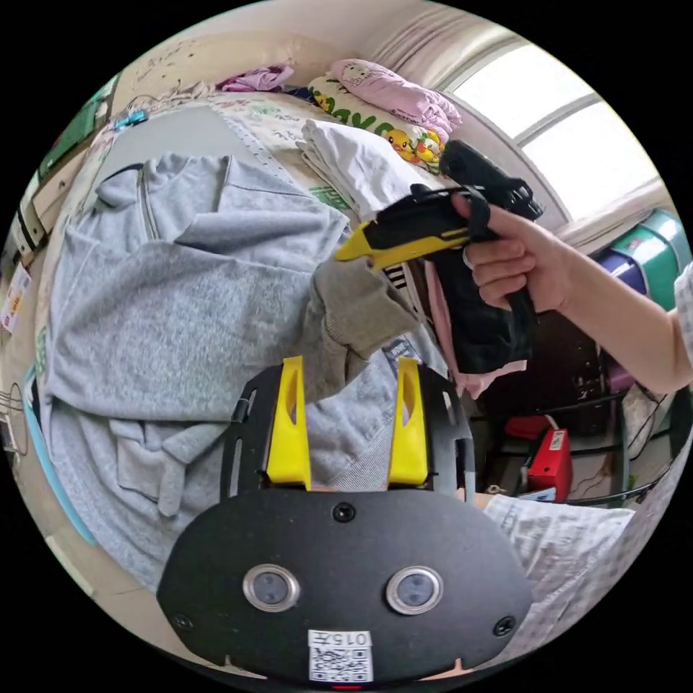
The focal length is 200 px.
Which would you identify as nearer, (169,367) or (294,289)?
(169,367)

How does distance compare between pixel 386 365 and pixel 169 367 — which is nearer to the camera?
pixel 169 367

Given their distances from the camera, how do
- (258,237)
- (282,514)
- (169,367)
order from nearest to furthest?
(282,514)
(169,367)
(258,237)

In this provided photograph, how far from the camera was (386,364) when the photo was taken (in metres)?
0.30

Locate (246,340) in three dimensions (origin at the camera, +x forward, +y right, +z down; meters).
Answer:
(0.229, -0.126, -0.017)

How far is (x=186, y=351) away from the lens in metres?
0.19

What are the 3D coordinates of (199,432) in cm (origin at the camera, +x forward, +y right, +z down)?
(18.0, -16.8, 8.8)

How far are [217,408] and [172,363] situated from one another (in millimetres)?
76

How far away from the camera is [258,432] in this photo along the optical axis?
7.4cm

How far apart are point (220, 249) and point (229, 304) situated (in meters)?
0.10

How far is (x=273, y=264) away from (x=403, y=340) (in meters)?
0.23

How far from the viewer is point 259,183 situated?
0.922 feet

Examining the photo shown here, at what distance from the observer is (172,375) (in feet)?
0.58

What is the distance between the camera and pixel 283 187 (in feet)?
0.99

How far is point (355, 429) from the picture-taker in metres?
0.26

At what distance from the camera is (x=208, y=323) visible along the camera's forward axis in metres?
0.21

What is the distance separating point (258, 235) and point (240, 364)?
19.6cm

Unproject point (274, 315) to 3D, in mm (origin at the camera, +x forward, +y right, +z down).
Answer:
(249, -97, -50)

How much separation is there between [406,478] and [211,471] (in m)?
0.23

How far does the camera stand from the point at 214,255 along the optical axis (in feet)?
0.71

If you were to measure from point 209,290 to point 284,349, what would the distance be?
12.6 cm

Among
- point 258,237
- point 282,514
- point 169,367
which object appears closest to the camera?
point 282,514

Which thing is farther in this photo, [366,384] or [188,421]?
[366,384]
